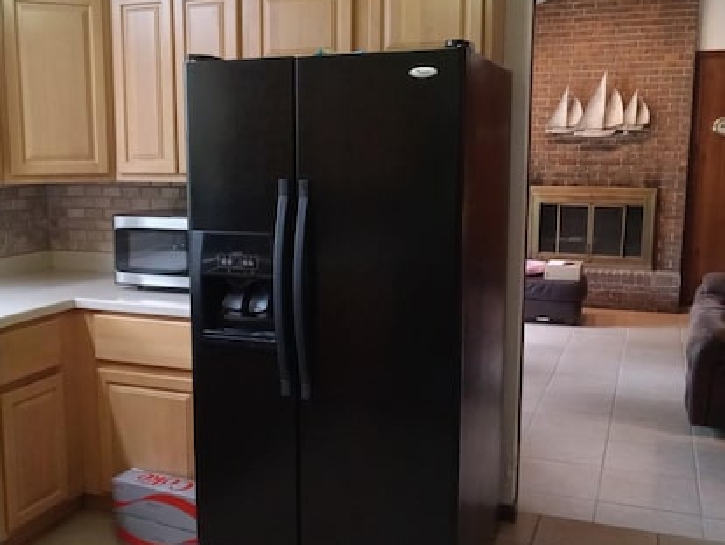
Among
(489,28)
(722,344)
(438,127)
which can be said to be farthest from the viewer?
(722,344)

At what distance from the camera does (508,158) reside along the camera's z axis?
3063 millimetres

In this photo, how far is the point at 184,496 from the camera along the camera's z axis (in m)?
2.95

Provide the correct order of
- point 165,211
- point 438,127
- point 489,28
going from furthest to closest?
point 165,211
point 489,28
point 438,127

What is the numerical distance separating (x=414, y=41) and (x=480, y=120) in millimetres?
561

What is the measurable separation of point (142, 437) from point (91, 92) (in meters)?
1.41

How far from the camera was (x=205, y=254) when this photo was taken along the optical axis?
266cm

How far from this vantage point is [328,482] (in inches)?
103

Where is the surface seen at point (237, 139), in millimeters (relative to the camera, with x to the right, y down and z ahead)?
(-396, -420, 2573)

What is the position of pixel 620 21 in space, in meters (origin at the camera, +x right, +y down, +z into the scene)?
(2.37, -2.31, 7.71)

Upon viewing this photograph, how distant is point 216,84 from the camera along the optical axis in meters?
2.58

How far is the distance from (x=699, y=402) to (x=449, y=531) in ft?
7.76

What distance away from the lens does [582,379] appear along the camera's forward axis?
543 cm

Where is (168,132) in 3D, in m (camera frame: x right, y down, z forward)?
(-0.77, -0.56, 3.23)

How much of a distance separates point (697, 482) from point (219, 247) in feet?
8.20

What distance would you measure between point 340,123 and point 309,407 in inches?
35.3

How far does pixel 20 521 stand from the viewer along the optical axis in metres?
2.89

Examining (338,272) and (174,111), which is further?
(174,111)

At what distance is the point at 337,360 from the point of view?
8.39 feet

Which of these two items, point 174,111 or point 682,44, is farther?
point 682,44

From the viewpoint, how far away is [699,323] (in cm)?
472

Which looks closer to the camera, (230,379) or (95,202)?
(230,379)

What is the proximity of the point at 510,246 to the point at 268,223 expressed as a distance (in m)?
1.06
